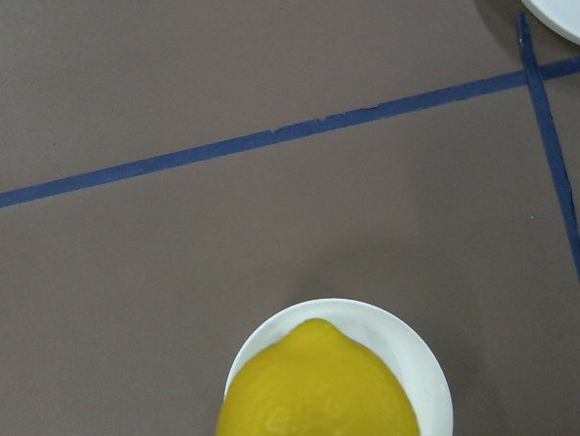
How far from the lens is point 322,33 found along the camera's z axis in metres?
0.291

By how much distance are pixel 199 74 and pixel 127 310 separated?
161 mm

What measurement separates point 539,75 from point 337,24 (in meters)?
0.129

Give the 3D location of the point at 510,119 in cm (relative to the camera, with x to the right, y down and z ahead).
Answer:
(13.7, -6.1, 28.1)

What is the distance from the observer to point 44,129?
0.301 metres

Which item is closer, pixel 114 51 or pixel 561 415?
pixel 561 415

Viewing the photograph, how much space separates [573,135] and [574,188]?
0.032m

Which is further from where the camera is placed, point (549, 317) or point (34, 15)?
point (34, 15)

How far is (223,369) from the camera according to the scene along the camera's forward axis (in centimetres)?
28.6

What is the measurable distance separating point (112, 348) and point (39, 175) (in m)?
0.125

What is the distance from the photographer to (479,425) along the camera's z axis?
0.274 m

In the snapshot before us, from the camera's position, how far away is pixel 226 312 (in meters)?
0.288

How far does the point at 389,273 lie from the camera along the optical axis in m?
0.282

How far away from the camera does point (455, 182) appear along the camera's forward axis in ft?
0.926

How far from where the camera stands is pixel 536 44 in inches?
11.09

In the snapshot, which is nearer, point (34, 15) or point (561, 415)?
point (561, 415)

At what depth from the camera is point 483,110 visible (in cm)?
28.3

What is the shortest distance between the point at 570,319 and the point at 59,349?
0.322m

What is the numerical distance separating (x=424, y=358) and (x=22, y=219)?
0.270 meters

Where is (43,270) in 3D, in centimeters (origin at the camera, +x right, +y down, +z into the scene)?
(-16.4, 3.4, 29.7)

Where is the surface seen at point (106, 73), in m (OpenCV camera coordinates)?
(-0.123, -0.097, 0.300)
